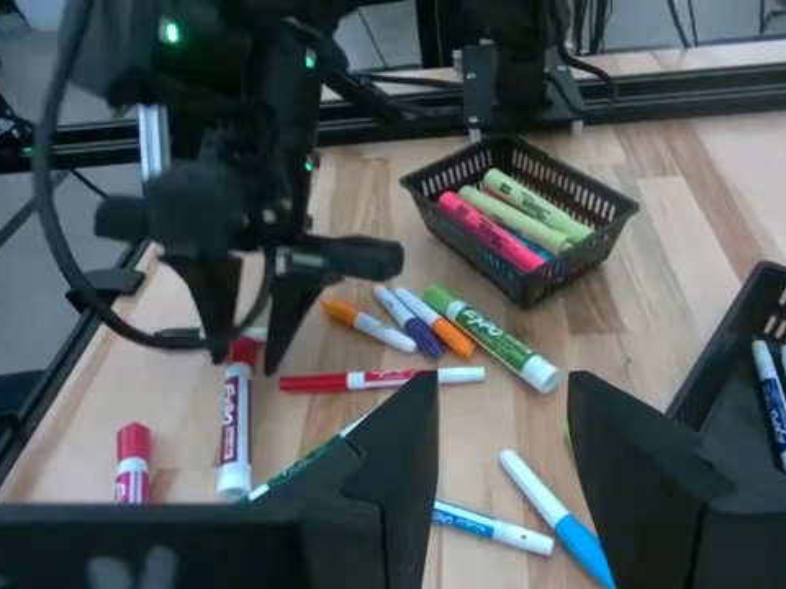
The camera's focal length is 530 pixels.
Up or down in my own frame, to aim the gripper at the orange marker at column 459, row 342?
down
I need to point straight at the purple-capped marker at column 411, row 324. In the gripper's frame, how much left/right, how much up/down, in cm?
4.0 to the left, then 9.2 down
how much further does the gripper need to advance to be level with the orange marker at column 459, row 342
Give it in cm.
23.0
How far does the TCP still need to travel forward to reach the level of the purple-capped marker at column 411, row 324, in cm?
24.8
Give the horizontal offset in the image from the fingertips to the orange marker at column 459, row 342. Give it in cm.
0.7 to the left
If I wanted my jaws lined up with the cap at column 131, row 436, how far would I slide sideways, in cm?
20.8 to the left
